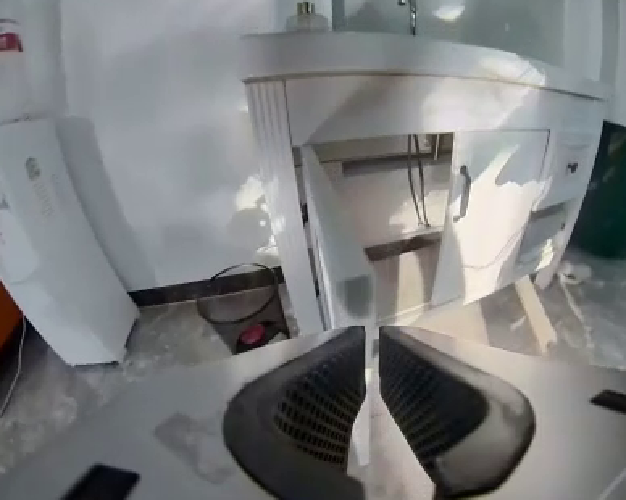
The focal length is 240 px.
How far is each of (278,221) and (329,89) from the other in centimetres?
21.3

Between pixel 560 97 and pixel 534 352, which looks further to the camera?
pixel 534 352

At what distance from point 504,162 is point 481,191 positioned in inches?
3.34

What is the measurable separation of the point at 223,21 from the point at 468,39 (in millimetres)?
998

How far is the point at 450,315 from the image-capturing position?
0.813 metres

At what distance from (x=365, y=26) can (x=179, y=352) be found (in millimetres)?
1388

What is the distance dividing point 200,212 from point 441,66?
84.7 cm

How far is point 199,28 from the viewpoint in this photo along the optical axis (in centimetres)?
52.8

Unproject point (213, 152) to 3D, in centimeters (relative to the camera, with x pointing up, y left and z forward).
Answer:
(30.5, 33.3, 74.8)

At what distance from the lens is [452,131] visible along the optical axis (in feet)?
1.123

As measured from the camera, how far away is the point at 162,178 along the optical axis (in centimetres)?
77.2

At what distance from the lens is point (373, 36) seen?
22.4 cm

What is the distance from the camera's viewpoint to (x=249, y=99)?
28.1 centimetres

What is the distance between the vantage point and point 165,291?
1033 millimetres

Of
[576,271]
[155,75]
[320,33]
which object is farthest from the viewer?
[576,271]

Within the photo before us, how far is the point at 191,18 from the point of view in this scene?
20.00 inches

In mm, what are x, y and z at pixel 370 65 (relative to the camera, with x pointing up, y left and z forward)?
(234, -64, 248)

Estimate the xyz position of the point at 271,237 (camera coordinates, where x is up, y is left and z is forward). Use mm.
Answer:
(45, 158, 951)

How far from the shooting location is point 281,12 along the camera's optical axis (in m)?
0.527

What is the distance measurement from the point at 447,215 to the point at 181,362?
96.3cm

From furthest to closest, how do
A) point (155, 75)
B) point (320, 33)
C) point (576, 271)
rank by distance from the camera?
point (576, 271) → point (155, 75) → point (320, 33)

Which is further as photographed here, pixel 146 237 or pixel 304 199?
pixel 146 237

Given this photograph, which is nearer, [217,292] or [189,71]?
[189,71]
